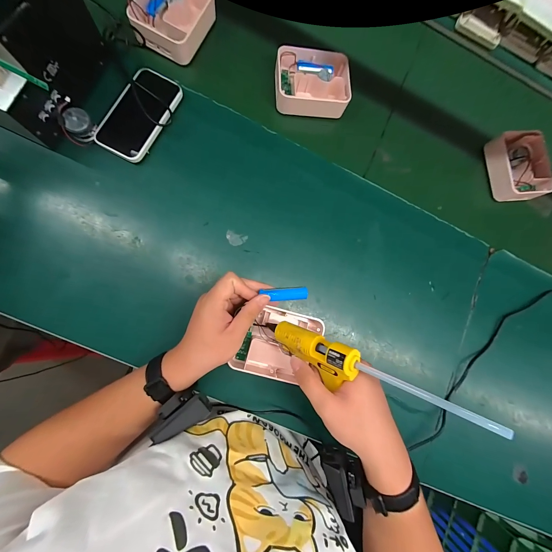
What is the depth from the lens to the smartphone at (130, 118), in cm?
39.4
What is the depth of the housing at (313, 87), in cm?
44.7
